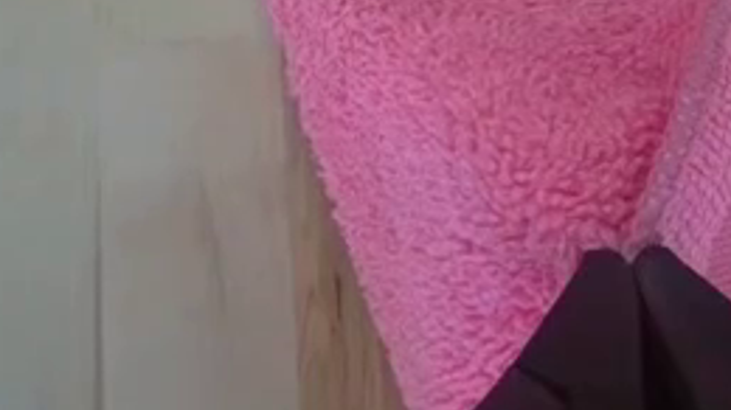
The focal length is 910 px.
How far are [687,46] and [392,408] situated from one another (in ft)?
0.339

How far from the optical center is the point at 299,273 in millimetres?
217

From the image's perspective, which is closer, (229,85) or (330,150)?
(330,150)

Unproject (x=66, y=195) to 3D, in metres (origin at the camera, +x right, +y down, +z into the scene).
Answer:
(-0.068, -0.003, 0.227)

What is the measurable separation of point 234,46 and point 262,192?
0.036 metres

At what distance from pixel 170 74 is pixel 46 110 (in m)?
0.030

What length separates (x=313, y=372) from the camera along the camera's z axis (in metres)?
0.215

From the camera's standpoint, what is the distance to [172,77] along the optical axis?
22.6 cm

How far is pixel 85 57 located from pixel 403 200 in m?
0.094

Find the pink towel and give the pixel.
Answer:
[648, 214]

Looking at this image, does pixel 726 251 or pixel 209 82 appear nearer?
pixel 726 251

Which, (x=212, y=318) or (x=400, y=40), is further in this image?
(x=212, y=318)

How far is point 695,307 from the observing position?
0.277 feet

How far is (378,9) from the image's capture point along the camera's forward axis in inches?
7.54

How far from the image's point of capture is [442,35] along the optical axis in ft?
0.615

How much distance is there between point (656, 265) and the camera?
3.81 inches

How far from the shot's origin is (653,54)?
0.598 ft

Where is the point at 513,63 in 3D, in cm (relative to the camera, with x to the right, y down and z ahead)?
(3.0, -2.9, 18.3)
